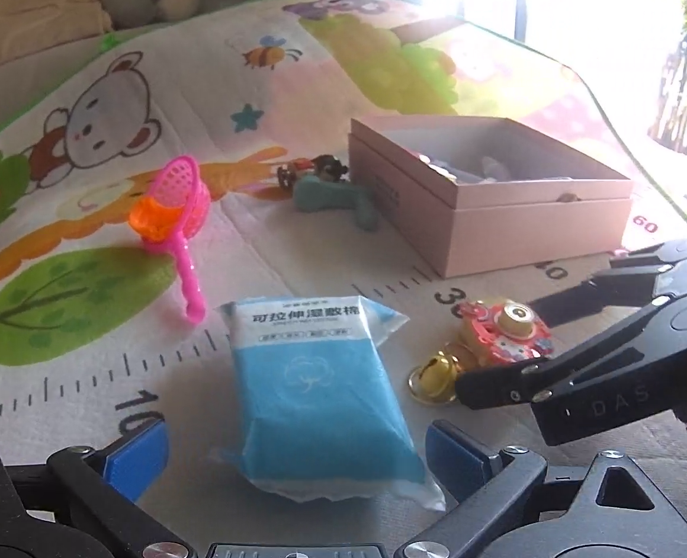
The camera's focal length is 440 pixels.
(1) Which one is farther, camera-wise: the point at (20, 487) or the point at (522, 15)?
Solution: the point at (522, 15)
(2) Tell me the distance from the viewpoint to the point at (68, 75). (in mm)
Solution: 631 millimeters
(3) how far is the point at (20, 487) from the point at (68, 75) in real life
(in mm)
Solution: 819 millimeters
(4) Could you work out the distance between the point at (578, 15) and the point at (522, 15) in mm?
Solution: 499 millimeters
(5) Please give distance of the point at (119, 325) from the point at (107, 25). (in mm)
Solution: 1114 millimeters
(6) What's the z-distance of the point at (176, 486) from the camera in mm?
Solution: 161 millimeters
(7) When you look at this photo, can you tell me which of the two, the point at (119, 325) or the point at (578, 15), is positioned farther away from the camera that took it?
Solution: the point at (578, 15)
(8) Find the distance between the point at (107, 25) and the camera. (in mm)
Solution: 937 millimeters
